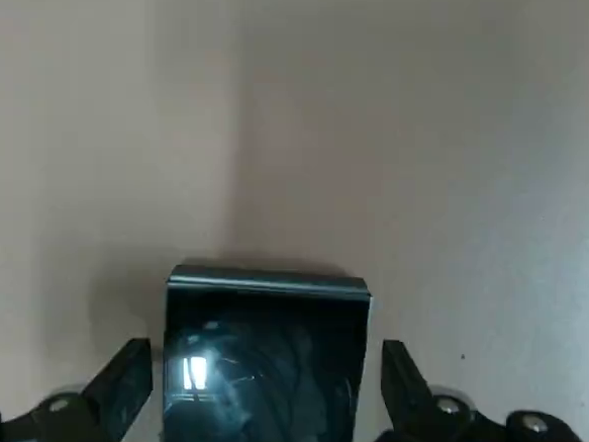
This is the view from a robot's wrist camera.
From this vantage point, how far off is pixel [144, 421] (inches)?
Looks like 6.0 inches.
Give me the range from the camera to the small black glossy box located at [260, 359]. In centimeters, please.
Roughly 13.2 centimeters.
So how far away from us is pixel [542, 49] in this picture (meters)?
Somewhere near 0.139 meters.
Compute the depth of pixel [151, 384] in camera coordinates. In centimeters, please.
About 13.9 centimeters from the camera.
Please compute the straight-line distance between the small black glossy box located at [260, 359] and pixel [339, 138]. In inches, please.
Roughly 3.2 inches.
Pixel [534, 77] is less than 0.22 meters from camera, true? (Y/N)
Y
